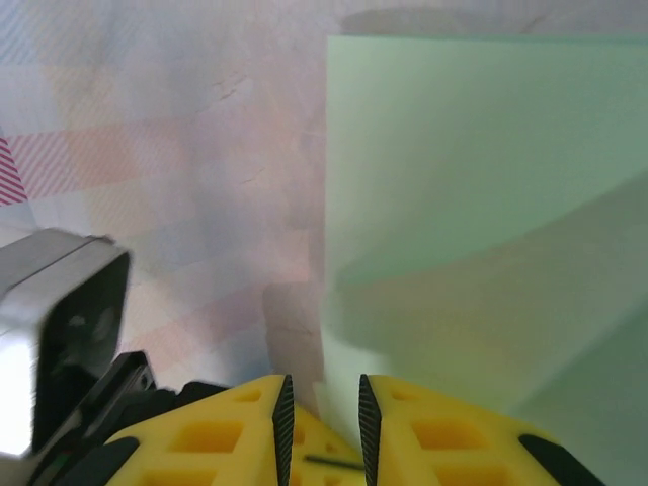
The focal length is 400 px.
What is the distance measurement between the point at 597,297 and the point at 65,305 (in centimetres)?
10.4

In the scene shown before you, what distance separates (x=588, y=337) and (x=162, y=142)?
0.162 meters

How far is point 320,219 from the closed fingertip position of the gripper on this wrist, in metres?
0.045

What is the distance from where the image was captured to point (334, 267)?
0.112 metres

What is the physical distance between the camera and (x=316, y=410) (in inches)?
5.69

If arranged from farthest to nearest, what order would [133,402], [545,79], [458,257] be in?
[133,402] > [458,257] > [545,79]

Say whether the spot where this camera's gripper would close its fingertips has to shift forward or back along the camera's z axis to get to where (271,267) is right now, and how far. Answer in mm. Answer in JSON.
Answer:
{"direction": "forward", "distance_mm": 43}

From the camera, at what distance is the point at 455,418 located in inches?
2.70

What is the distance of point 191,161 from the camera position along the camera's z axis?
0.154 metres

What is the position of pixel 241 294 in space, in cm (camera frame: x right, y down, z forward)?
(-3.1, 2.0, 15.8)

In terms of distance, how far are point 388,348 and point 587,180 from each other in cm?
6.3

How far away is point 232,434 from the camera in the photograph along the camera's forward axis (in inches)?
2.75

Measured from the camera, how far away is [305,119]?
0.102 metres

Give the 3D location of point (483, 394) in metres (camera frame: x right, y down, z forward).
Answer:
(0.037, 0.034, 0.089)

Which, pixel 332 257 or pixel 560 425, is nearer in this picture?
pixel 560 425

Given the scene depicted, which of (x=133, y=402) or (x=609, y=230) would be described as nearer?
(x=609, y=230)

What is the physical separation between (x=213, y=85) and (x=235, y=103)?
0.042 feet

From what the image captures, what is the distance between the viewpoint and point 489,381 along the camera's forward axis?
3.41 inches

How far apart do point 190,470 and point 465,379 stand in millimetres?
63

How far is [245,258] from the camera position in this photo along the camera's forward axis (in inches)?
5.80

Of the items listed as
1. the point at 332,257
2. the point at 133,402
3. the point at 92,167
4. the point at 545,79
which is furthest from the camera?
the point at 92,167

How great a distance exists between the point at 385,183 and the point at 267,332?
0.282ft

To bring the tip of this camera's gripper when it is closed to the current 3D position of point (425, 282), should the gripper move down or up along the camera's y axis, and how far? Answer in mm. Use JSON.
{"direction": "up", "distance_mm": 26}

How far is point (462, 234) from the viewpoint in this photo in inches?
3.16

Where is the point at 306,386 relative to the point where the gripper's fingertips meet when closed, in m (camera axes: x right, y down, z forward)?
(-0.006, 0.016, 0.051)

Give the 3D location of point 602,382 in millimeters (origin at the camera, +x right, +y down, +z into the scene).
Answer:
(50, 24, 69)
